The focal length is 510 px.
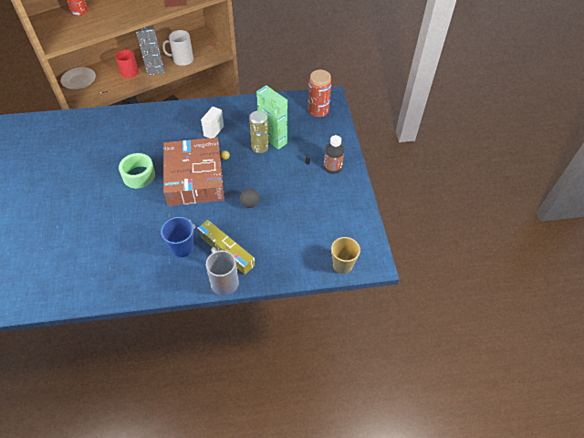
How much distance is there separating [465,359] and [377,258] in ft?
3.08

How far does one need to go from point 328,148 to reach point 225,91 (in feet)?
3.94

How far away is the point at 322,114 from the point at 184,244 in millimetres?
667

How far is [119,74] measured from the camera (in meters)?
2.17

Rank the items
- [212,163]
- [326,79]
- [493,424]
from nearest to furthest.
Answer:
[212,163], [326,79], [493,424]

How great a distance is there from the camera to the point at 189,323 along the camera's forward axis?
2.13 m

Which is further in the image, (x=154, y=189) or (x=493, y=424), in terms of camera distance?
(x=493, y=424)

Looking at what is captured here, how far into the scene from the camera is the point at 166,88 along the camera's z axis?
8.245 ft

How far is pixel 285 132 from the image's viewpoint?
62.28 inches

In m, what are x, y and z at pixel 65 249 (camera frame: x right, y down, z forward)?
(-0.615, 0.083, 1.390)

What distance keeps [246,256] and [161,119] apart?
63.3 cm

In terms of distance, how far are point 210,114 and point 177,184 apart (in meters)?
0.28

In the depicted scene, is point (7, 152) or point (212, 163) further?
point (7, 152)

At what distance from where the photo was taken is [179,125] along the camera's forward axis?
5.479ft

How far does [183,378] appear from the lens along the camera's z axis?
200.1 centimetres

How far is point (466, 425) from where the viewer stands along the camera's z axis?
1910 millimetres

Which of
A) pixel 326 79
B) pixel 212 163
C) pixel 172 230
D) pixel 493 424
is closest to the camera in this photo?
pixel 172 230

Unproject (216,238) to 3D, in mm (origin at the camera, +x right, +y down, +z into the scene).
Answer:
(-201, 52, 1366)

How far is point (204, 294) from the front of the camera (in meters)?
1.32

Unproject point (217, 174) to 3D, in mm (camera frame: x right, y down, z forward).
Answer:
(-213, -127, 1468)

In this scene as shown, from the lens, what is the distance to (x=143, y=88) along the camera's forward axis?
211.9cm

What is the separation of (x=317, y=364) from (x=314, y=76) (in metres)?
1.12

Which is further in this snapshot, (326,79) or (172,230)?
(326,79)
